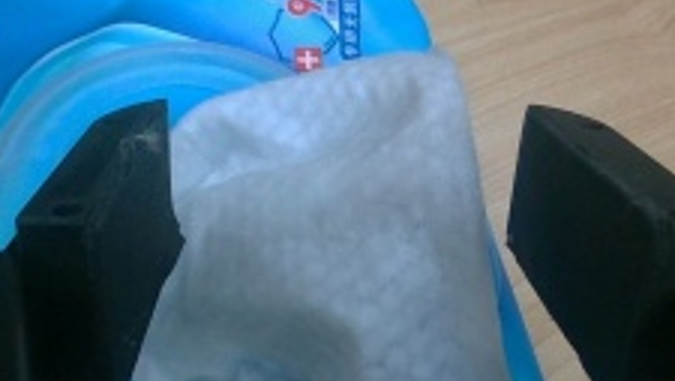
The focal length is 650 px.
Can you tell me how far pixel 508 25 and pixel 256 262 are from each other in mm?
186

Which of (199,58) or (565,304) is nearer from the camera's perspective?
(565,304)

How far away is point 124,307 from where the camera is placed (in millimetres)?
77

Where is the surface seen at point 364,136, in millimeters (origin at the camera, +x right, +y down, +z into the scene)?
(4, -8, 94)

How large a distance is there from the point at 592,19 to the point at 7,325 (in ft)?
0.82

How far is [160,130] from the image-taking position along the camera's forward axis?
0.304 feet

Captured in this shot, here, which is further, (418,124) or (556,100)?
(556,100)

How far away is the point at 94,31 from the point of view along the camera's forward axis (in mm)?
156

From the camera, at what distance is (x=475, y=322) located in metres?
0.10

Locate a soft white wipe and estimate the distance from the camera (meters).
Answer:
(355, 253), 0.099 meters

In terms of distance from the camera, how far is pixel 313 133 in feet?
0.33

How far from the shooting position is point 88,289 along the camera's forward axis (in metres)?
0.07

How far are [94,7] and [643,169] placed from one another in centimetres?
13.5

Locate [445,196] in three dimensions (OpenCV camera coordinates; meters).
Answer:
(0.015, 0.001, 0.097)

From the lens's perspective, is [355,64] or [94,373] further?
[355,64]

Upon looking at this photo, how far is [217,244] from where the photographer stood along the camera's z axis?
9.2cm

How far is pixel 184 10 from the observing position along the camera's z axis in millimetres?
160

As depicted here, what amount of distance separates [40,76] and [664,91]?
207 mm
